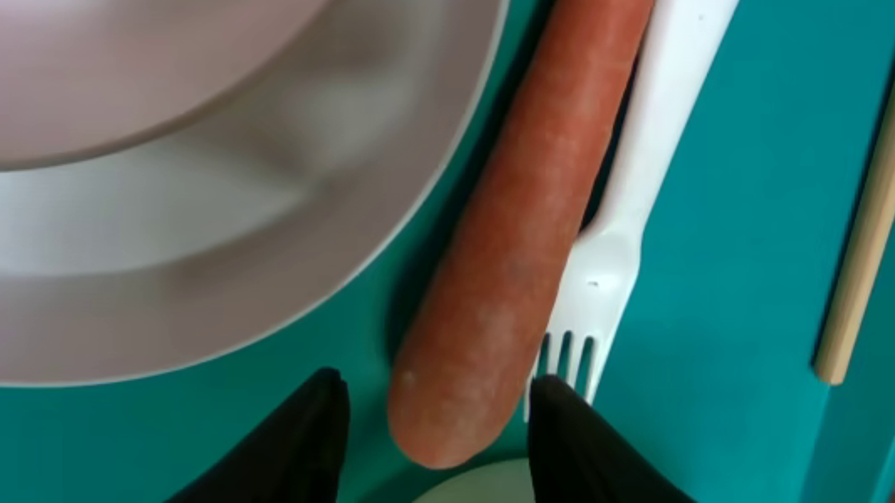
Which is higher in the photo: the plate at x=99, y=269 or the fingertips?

the plate at x=99, y=269

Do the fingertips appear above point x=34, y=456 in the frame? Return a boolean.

true

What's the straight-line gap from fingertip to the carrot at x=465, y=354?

approx. 2.2 centimetres

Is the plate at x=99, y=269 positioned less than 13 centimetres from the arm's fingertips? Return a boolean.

true

